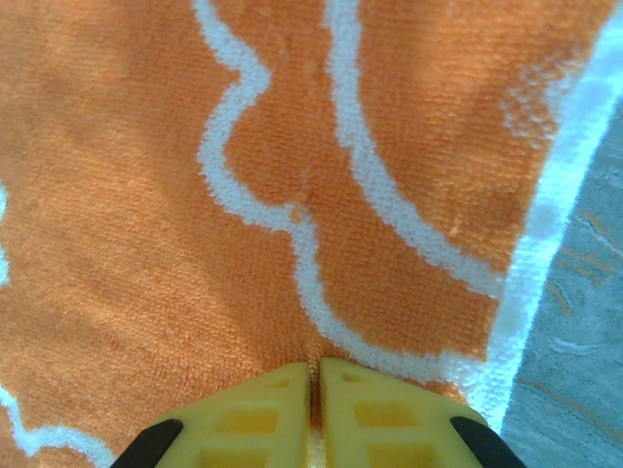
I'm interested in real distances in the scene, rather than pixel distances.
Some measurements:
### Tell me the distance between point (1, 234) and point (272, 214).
Approximately 4 in.

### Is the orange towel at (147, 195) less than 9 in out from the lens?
Yes.

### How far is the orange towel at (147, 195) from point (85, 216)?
Approximately 1 in.

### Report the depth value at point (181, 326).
Approximately 4 in.

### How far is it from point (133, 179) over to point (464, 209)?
Approximately 3 in.

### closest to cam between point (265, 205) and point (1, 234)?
Point (265, 205).

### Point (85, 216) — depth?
Approximately 4 in.

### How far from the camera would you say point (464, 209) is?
Approximately 3 in.

